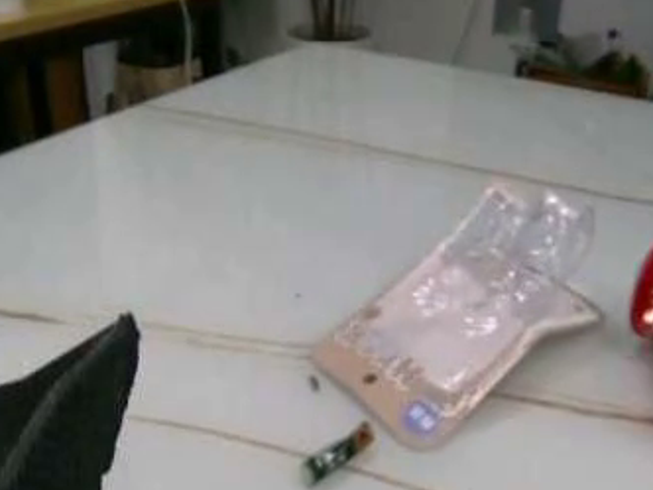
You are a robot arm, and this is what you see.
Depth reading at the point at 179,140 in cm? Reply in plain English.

Relative to the camera, the point at 179,140 sits at a depth of 71.8 cm.

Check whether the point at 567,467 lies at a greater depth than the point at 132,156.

no

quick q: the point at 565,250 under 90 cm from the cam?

yes

